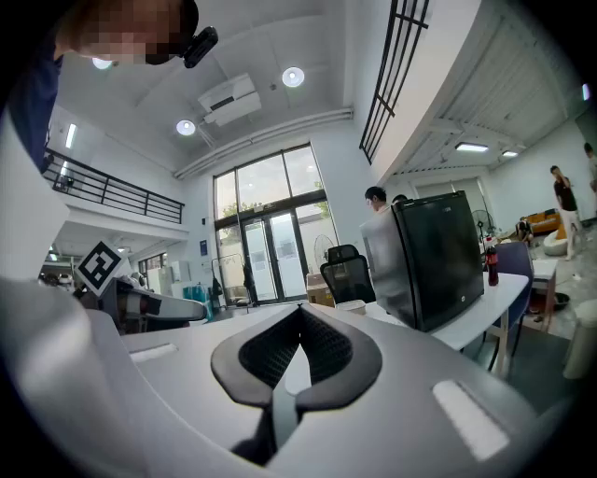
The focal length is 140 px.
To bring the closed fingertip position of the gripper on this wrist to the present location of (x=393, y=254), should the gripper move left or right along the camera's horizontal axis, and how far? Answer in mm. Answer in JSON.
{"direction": "right", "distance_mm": 355}

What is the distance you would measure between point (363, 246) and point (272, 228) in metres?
2.351

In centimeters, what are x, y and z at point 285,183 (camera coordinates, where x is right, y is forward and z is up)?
(-40.4, 387.1, 149.7)

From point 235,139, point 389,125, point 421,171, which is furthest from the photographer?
point 235,139

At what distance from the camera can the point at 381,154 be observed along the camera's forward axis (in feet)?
7.592

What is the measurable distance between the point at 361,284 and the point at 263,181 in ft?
12.615

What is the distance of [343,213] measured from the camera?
322.9 cm

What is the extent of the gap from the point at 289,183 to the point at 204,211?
2795 mm

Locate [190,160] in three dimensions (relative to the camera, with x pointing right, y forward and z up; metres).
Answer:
(-3.967, 3.984, 2.749)

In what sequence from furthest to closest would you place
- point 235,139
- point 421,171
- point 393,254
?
1. point 235,139
2. point 421,171
3. point 393,254

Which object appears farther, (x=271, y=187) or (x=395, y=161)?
(x=271, y=187)

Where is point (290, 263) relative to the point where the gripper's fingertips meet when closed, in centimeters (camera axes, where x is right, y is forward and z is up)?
(-23.8, 348.0, -67.1)

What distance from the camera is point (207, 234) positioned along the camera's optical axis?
148.47 inches

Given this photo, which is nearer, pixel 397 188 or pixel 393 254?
pixel 393 254

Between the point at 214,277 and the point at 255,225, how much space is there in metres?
1.881

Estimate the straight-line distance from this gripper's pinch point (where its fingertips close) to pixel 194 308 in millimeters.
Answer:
149

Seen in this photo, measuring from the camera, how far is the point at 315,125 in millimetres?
3523

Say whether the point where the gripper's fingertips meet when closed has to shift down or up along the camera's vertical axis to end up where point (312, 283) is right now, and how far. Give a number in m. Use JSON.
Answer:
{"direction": "down", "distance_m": 0.966}

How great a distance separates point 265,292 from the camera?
358.0cm

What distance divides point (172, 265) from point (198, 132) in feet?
13.630

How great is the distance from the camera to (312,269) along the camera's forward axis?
3491mm

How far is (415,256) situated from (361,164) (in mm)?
3680

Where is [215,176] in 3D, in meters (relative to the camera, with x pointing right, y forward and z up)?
(-3.000, 4.375, 2.102)

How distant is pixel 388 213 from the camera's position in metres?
0.446

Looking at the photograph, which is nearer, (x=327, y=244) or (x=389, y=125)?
(x=389, y=125)

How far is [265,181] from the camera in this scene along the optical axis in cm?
400.1

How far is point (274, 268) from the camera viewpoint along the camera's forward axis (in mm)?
3627
